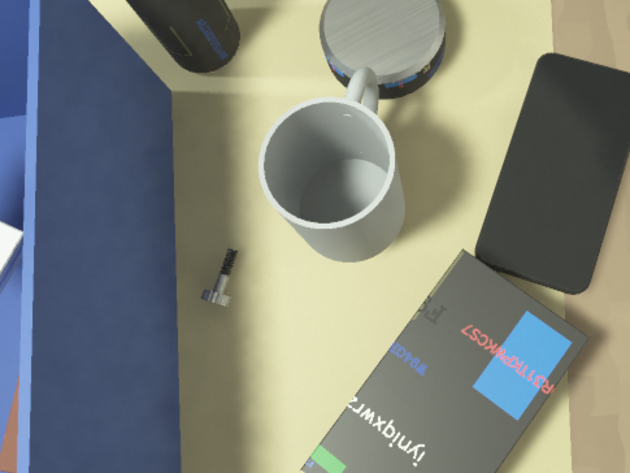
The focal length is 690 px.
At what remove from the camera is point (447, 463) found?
0.389 m

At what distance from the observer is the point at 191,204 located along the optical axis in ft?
1.611

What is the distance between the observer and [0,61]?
44.7 centimetres

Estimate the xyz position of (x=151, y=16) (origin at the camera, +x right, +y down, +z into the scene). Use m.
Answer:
(-0.099, -0.135, 0.430)

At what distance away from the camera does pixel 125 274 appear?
15.88 inches

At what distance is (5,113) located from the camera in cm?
52.2

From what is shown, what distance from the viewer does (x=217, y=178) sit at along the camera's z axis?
0.492m

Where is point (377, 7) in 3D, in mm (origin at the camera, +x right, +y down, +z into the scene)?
(42, -153, 460)

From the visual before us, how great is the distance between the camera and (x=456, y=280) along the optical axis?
41.0 centimetres

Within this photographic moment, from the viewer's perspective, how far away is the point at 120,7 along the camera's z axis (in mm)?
536

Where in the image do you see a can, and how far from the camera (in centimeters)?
(385,30), 45.5 centimeters

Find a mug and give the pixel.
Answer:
(335, 173)
